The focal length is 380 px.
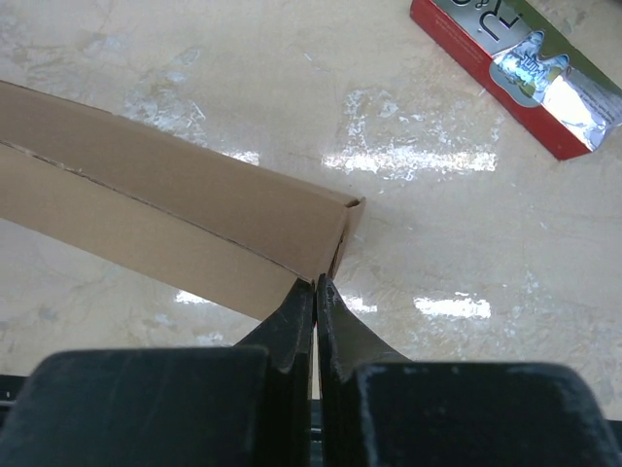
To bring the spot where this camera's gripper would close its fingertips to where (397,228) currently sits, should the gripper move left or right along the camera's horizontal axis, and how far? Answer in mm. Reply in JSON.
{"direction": "right", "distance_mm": 73}

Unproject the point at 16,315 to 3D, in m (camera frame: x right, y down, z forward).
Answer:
(-0.326, 0.082, 0.406)

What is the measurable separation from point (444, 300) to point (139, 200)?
0.899ft

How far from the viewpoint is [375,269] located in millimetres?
354

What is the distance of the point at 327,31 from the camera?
1.126 ft

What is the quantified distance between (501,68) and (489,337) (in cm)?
22.7

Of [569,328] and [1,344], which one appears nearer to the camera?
[569,328]

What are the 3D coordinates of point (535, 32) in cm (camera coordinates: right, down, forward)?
(16.3, -15.5, 28.4)

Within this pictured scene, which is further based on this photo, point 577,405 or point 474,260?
point 474,260

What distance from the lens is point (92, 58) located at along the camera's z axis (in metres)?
0.373

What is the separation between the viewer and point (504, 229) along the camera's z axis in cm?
33.7

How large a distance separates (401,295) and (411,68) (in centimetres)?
20.3

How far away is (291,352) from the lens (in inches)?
3.03

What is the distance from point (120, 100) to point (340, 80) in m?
0.218

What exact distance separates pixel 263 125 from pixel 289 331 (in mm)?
298

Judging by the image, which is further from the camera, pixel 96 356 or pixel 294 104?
pixel 294 104

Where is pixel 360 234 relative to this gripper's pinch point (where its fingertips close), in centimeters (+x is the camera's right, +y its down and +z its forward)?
(3.9, -2.2, 20.4)

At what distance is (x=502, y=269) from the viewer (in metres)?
0.339

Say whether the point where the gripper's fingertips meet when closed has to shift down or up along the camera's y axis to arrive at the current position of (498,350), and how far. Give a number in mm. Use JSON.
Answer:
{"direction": "down", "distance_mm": 83}

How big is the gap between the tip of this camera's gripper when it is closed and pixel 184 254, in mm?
62

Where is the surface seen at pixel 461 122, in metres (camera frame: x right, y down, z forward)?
(0.125, -0.103, 0.335)

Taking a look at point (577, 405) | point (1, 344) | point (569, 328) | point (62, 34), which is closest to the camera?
point (577, 405)

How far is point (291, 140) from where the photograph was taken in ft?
1.164

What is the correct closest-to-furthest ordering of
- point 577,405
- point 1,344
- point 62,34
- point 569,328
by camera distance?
point 577,405, point 569,328, point 62,34, point 1,344

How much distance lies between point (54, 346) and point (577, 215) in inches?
20.84

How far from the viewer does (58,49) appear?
1.238 feet

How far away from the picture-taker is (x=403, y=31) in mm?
335
